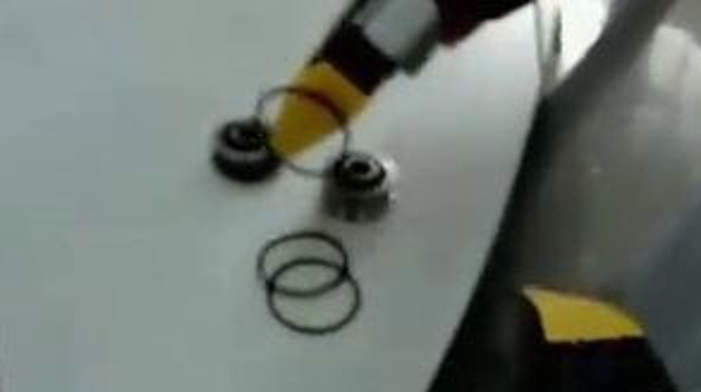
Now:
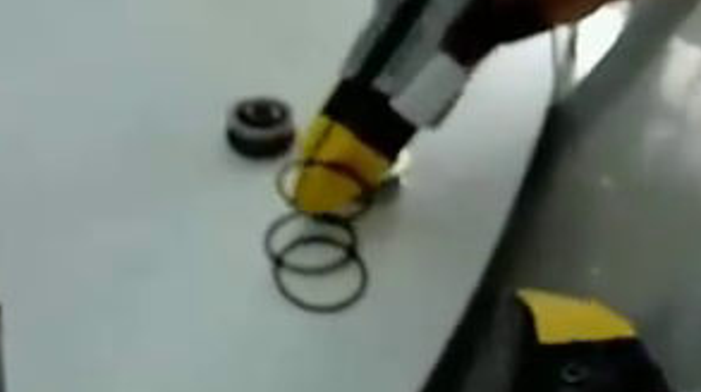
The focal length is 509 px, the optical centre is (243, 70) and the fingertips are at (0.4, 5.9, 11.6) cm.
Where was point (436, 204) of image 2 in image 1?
[428, 210]
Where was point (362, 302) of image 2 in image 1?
[357, 321]
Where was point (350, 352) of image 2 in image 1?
[347, 371]
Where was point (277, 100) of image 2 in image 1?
[262, 124]
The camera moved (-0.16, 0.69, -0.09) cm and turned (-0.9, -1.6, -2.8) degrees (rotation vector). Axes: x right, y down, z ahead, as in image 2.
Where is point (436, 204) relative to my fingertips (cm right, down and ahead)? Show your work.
In image 1: (428, 210)
Lens distortion: too large to triangulate
Depth by eye ≈ 26.0 cm
Right of the camera ≈ 10.7 cm
Down from the camera ≈ 7.4 cm
From the fingertips = (right, down, depth) − fingertips = (10.7, 7.4, 26.0) − (0.4, 5.9, 11.6) = (10.3, 1.5, 14.4) cm
Between the fingers? no
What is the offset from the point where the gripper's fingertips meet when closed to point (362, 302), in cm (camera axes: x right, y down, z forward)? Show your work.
In image 1: (357, 321)
Lens distortion: too large to triangulate
Depth by eye ≈ 20.7 cm
Right of the camera ≈ 5.3 cm
Down from the camera ≈ 10.4 cm
From the fingertips = (right, down, depth) − fingertips = (5.3, 10.4, 20.7) − (0.4, 5.9, 11.6) = (4.9, 4.5, 9.1) cm
Between the fingers? no
